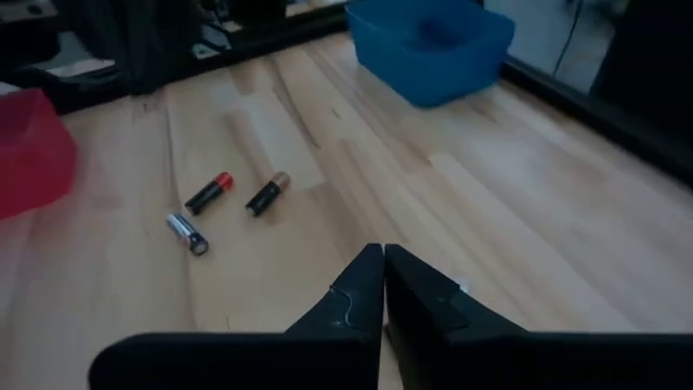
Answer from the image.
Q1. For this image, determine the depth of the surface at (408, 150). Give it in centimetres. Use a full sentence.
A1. The distance from the camera to the surface at (408, 150) is 34.5 centimetres.

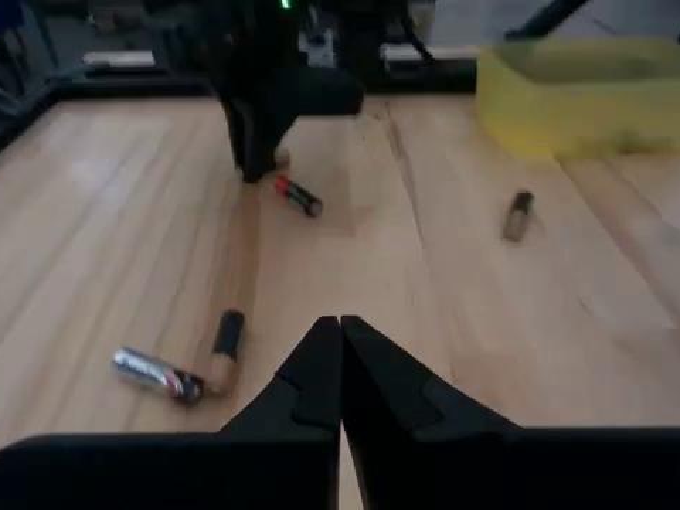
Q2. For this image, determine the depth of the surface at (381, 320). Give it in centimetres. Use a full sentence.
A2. The distance from the camera to the surface at (381, 320) is 27.3 centimetres.

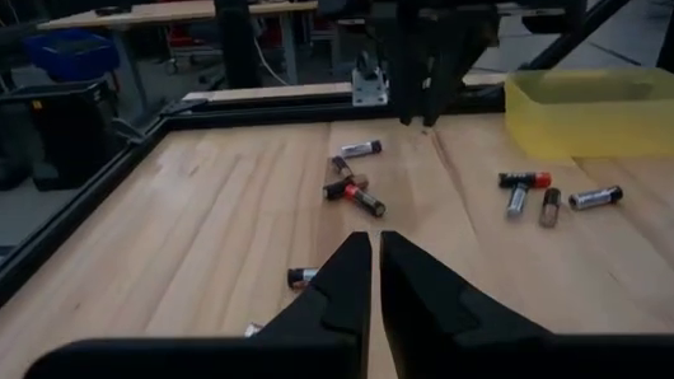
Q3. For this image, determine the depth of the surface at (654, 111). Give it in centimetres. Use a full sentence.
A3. The distance from the camera to the surface at (654, 111) is 43.0 centimetres.

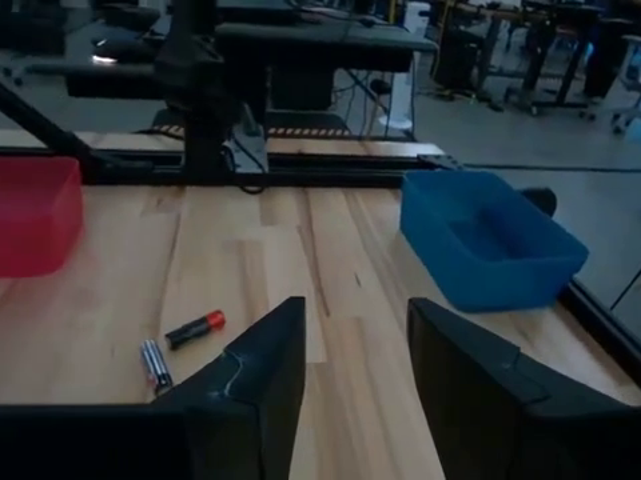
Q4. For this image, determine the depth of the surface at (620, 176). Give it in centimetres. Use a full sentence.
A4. The distance from the camera to the surface at (620, 176) is 302.1 centimetres.

